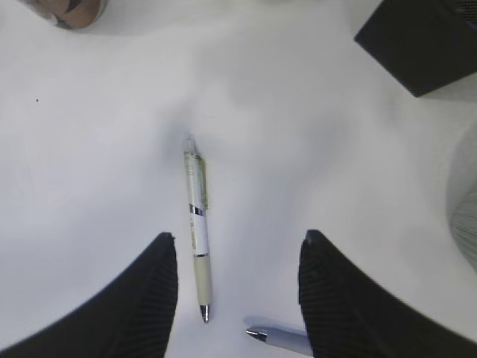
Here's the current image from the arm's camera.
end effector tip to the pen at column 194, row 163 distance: 18 cm
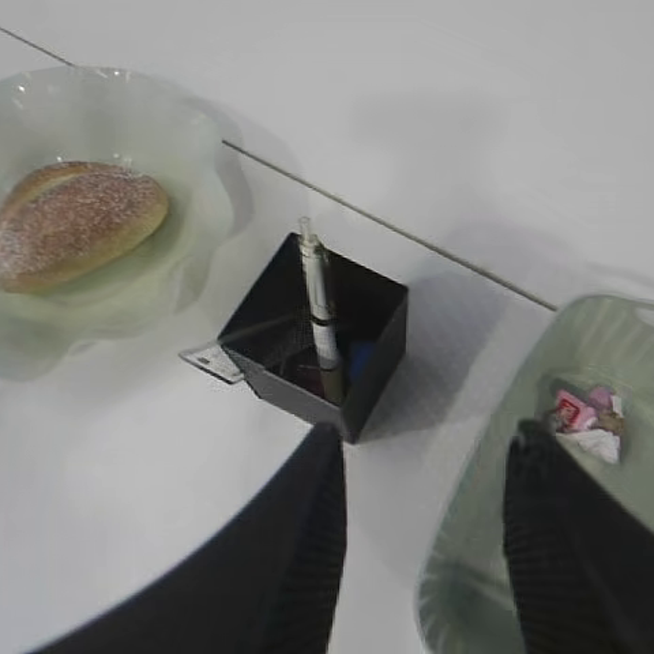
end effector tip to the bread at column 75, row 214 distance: 36 cm
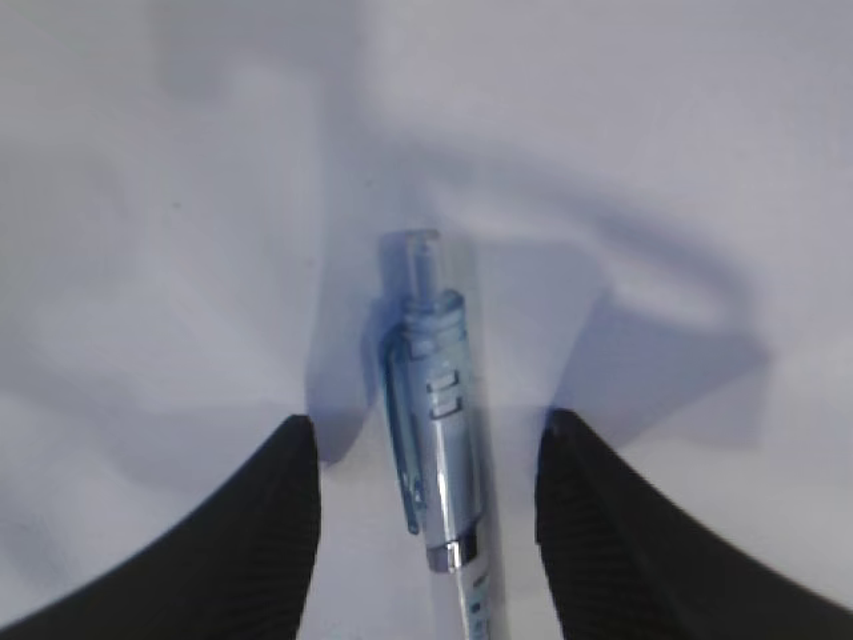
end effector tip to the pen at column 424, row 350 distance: 2 cm
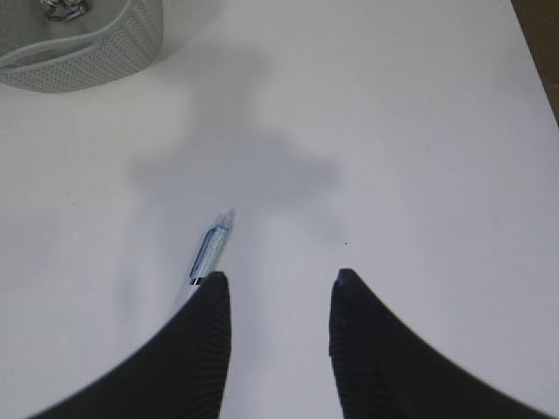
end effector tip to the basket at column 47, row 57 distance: 27 cm
